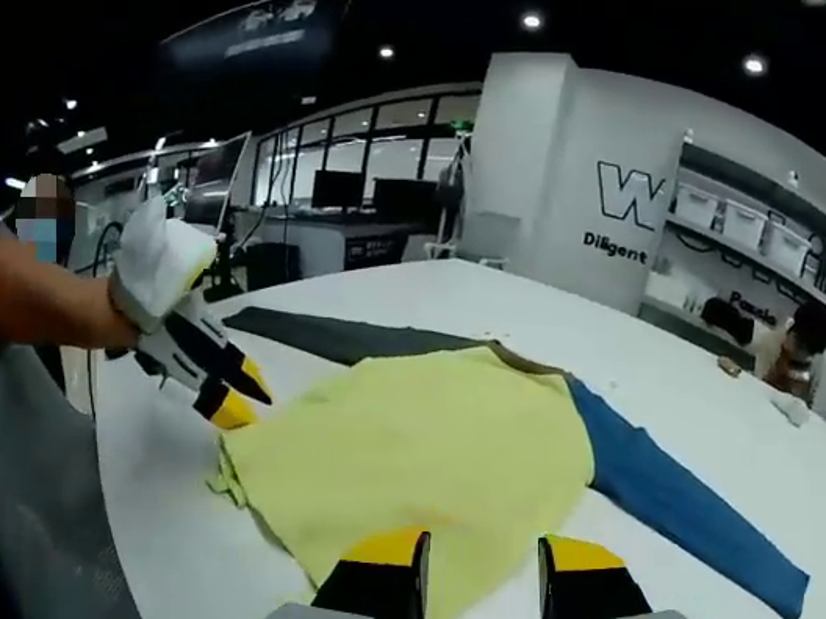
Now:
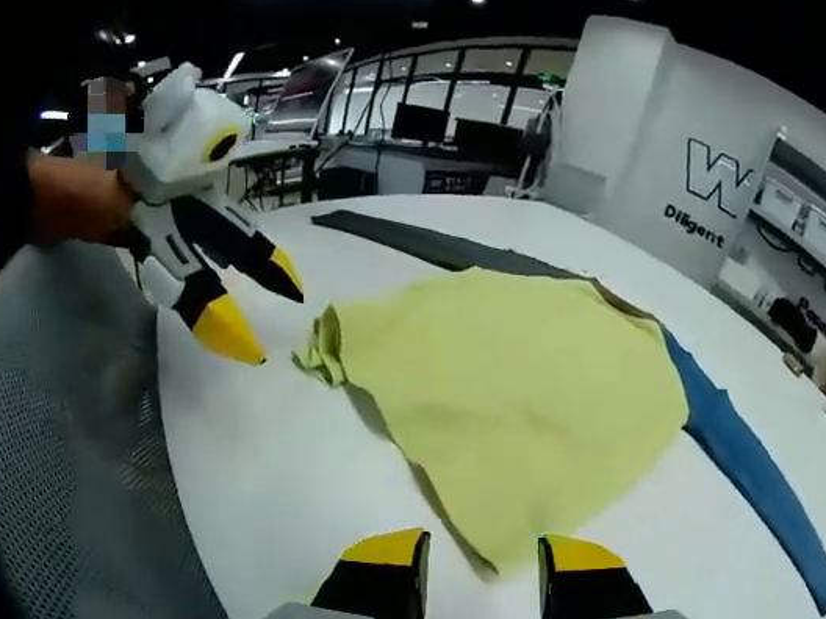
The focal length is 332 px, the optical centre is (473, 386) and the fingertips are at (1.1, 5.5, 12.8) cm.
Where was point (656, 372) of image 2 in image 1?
[559, 430]
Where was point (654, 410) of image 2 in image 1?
[556, 473]
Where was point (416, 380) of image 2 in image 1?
[311, 496]
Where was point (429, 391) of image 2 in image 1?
[318, 507]
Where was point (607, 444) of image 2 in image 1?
[503, 524]
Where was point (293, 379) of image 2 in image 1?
[205, 504]
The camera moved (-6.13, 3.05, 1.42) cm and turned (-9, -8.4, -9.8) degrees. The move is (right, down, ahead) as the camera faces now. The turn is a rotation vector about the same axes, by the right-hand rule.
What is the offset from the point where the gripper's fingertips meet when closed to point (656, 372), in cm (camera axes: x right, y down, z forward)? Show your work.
In image 1: (559, 430)
Lens distortion: too large to triangulate
Estimated depth ≈ 31.1 cm
Right of the camera ≈ 19.3 cm
Down from the camera ≈ -1.4 cm
From the fingertips = (right, down, depth) − fingertips = (19.3, -1.4, 31.1) − (1.1, 5.5, 12.8) = (18.2, -6.9, 18.3) cm
Between the fingers? no
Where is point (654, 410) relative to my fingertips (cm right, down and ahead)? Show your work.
In image 1: (556, 473)
Lens distortion: too large to triangulate
Estimated depth ≈ 26.0 cm
Right of the camera ≈ 16.0 cm
Down from the camera ≈ 2.1 cm
From the fingertips = (right, down, depth) − fingertips = (16.0, 2.1, 26.0) − (1.1, 5.5, 12.8) = (14.9, -3.4, 13.2) cm
Between the fingers? no
